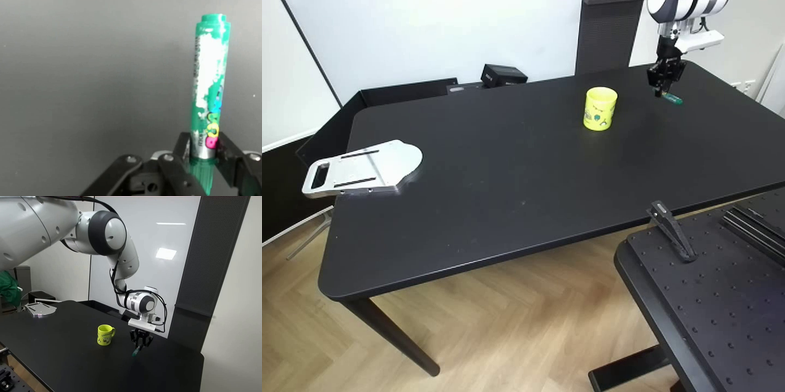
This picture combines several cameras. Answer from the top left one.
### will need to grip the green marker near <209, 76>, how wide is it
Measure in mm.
Best guess: 17 mm.

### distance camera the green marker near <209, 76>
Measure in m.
Its depth is about 0.139 m.

